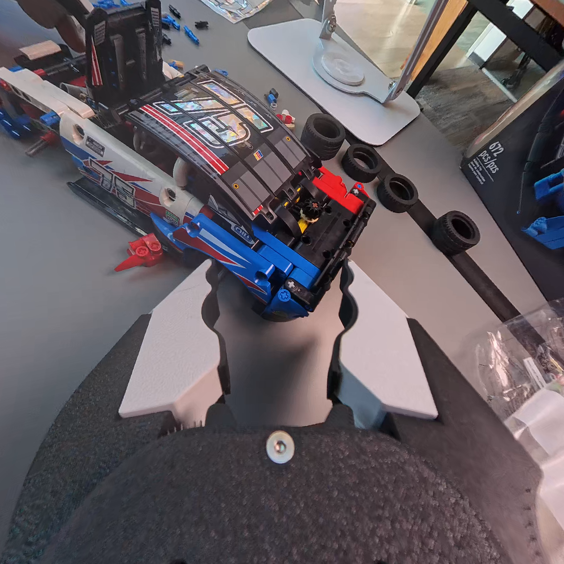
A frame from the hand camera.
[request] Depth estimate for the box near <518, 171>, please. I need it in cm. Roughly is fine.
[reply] 27 cm
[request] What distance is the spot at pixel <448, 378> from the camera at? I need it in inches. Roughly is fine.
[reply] 3 in
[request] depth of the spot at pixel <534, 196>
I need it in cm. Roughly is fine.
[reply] 26 cm
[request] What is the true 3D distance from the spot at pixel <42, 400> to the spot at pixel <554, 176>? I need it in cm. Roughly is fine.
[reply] 46 cm
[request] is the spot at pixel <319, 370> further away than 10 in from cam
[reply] Nope
